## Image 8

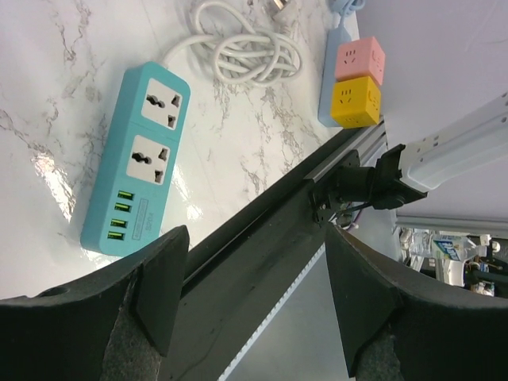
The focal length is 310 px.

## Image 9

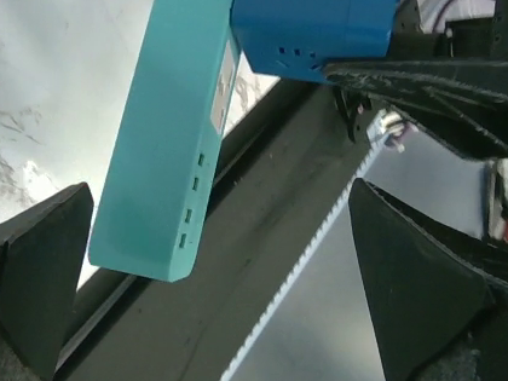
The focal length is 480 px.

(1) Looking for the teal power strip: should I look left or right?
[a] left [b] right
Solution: [a] left
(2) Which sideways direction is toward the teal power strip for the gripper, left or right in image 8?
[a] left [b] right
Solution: [a] left
